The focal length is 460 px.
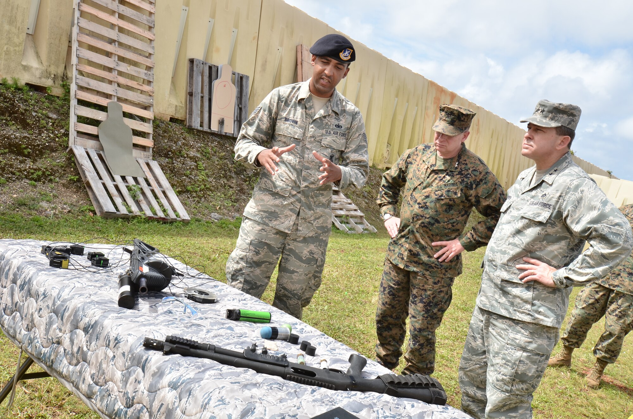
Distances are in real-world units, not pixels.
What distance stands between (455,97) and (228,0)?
430 inches

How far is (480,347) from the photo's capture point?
104 inches

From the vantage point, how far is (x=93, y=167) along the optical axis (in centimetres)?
676

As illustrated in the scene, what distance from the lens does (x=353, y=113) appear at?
318 cm

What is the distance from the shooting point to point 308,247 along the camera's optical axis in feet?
10.0

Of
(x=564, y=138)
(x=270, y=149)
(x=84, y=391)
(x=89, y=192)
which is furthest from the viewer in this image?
(x=89, y=192)

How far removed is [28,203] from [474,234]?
5.31 m

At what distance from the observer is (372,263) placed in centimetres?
713

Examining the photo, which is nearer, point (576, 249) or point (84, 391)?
point (84, 391)

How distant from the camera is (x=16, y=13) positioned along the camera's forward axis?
22.2 ft

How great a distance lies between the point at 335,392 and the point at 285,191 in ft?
5.53

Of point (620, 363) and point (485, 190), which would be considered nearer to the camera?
point (485, 190)

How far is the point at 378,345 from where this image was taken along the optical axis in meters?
3.37

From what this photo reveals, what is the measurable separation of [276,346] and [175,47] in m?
8.24

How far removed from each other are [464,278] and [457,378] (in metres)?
3.87

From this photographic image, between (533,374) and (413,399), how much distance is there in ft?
4.05

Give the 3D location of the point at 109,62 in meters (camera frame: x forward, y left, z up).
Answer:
(7.34, 3.32, 2.36)

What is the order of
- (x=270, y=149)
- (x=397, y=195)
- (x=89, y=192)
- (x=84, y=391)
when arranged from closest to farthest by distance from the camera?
(x=84, y=391)
(x=270, y=149)
(x=397, y=195)
(x=89, y=192)

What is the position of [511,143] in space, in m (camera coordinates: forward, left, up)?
(23.08, -9.82, 3.32)

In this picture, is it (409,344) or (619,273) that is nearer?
(409,344)

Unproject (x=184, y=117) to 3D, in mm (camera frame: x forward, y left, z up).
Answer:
(8969, 2594, 1804)

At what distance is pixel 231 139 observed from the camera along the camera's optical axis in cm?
971

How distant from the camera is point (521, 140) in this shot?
79.2 ft
